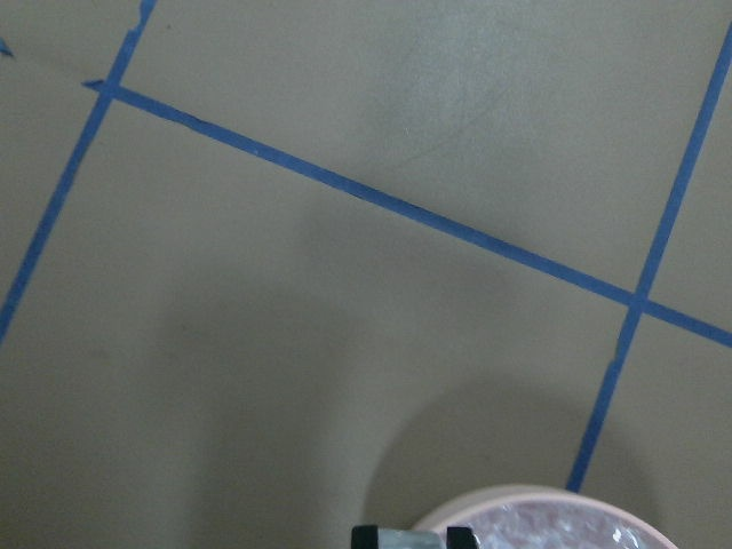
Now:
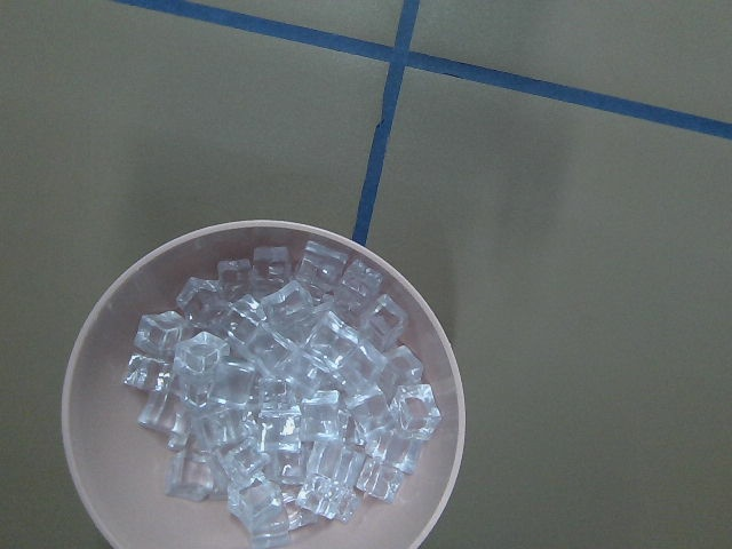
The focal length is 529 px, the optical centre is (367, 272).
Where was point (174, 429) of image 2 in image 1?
out of view
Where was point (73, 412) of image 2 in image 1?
out of view
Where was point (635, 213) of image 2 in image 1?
out of view
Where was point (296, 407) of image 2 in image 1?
out of view
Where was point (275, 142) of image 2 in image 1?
[512, 362]
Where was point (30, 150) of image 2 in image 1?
[280, 332]
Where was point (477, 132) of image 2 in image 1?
[701, 383]
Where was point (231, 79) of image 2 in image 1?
[481, 298]
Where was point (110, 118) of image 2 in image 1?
[362, 314]
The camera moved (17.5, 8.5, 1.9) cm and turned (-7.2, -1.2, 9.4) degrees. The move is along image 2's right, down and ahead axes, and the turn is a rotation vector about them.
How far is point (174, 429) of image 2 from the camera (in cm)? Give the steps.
Same point in image 1: out of view, so can't triangulate
Depth by eye ≈ 31.8 cm
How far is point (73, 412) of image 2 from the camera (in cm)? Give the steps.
Same point in image 1: out of view, so can't triangulate
Depth by eye ≈ 26.6 cm
